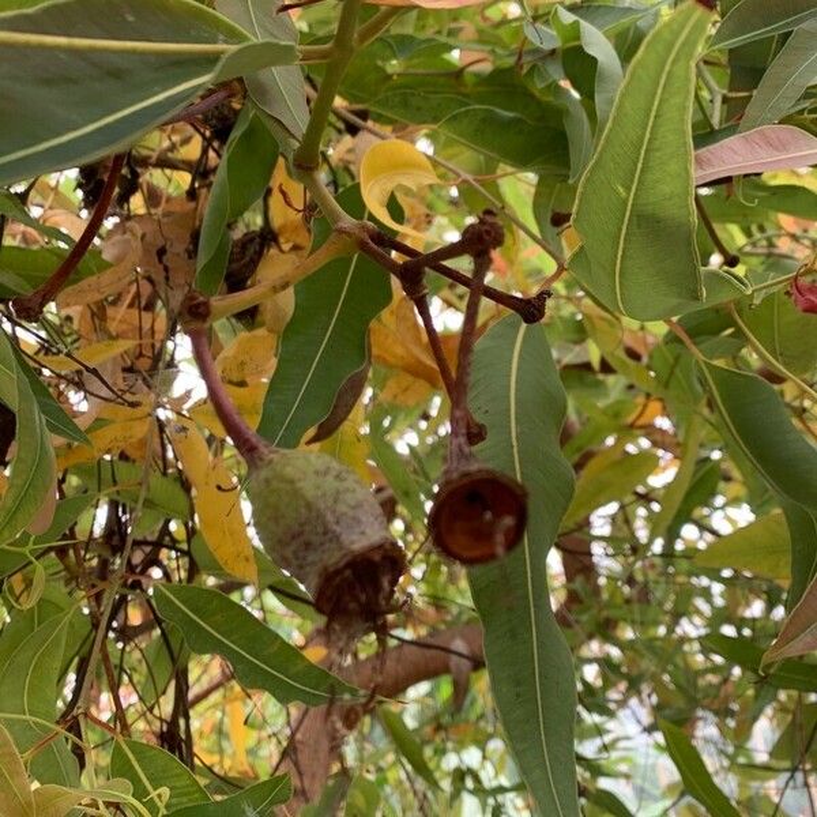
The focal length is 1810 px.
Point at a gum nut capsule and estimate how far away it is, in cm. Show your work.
Pixel: (326, 531)
Opposite edges: (270, 455), (384, 610)
Span in the image = sqrt((384 - 270)**2 + (610 - 455)**2) = 192 px
Physical span ~ 3.5 cm
Distance = focal length * physical span / span in the image = 1810 * 3.5 / 192 = 33.0 cm
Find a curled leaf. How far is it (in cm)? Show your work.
Pixel: (392, 176)
Opposite edges: (383, 222), (401, 139)
Span in the image = sqrt((401 - 383)**2 + (222 - 139)**2) = 85 px
Physical span ~ 1.8 cm
Distance = focal length * physical span / span in the image = 1810 * 1.8 / 85 = 38.3 cm
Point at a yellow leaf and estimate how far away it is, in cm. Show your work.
Pixel: (214, 501)
Opposite edges: (179, 417), (253, 583)
Span in the image = sqrt((253 - 179)**2 + (583 - 417)**2) = 182 px
Physical span ~ 4.3 cm
Distance = focal length * physical span / span in the image = 1810 * 4.3 / 182 = 42.8 cm
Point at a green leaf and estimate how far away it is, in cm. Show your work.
Pixel: (323, 338)
Opposite edges: (285, 447), (358, 188)
Span in the image = sqrt((358 - 285)**2 + (447 - 188)**2) = 269 px
Physical span ~ 6.1 cm
Distance = focal length * physical span / span in the image = 1810 * 6.1 / 269 = 41.0 cm
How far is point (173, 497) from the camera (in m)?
0.47
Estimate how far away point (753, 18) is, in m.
0.40
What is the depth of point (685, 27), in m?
0.29
